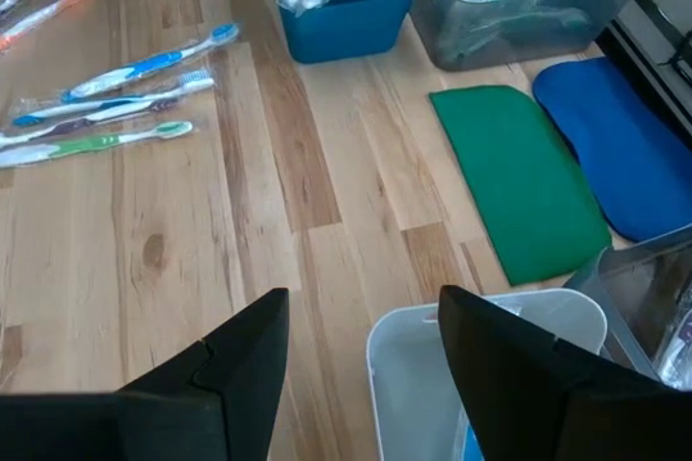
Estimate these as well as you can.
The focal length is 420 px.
If a tag for the gripper must sit beside it facing the toothbrush at (139, 69), should it go on the gripper's left or right side? left
Sliding the toothbrush at (139, 69) straight sideways out of the frame, which way is the shorter trip, right or left? left
